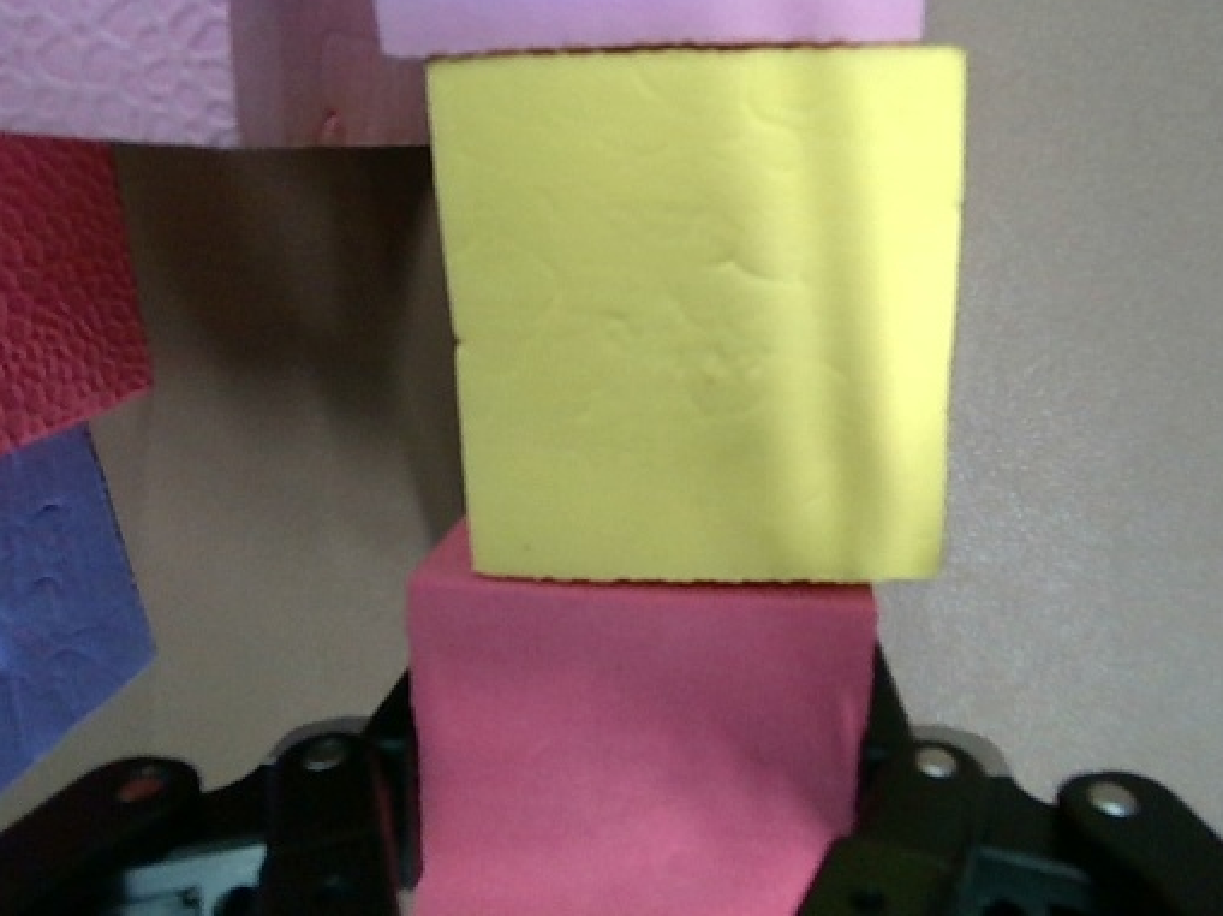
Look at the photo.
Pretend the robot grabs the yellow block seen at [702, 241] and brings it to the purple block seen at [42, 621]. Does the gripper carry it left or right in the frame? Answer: Left
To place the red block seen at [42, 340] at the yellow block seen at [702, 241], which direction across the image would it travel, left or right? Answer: Right
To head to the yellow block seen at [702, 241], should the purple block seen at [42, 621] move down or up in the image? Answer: Up
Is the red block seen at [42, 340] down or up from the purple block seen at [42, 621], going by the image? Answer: Up
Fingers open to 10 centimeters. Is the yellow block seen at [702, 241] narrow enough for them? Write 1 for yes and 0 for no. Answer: 1
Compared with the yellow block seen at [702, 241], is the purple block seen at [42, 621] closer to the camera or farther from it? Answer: Farther
